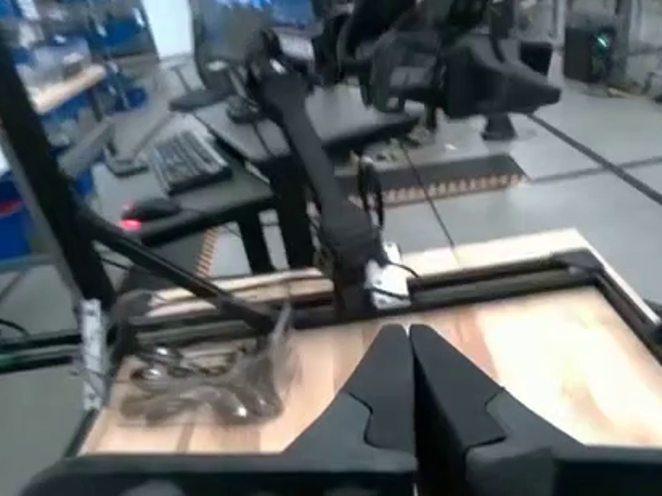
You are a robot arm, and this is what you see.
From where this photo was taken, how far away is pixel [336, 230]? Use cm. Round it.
72 centimetres

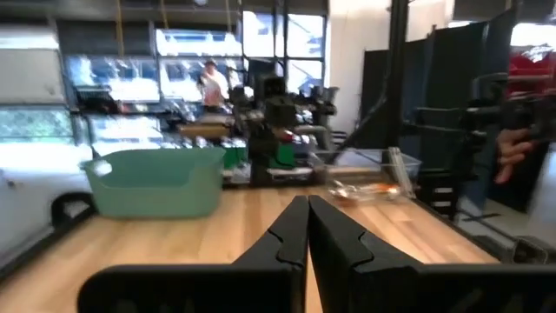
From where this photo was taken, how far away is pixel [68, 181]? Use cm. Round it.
348 centimetres

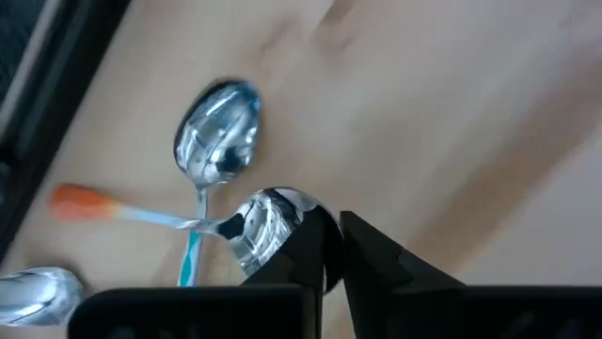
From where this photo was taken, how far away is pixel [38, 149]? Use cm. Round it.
18 centimetres

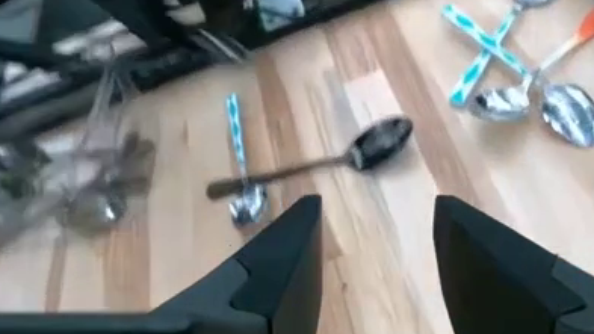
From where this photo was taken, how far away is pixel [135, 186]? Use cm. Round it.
52 centimetres

